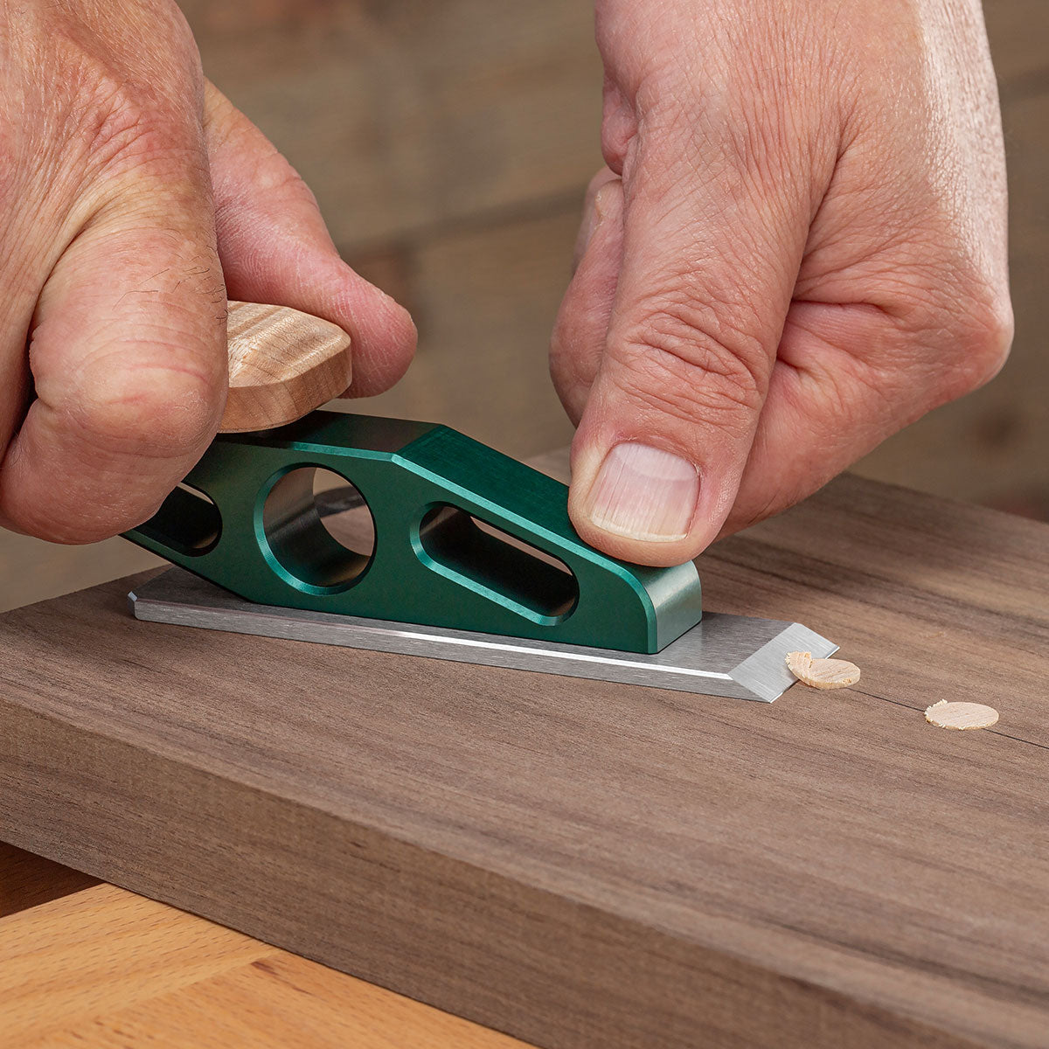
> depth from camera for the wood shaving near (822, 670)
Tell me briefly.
The range from the camera to the wood shaving near (822, 670) is 297 millimetres.
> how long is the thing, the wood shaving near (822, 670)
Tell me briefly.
From one end to the other, the wood shaving near (822, 670) is roughly 11 millimetres.
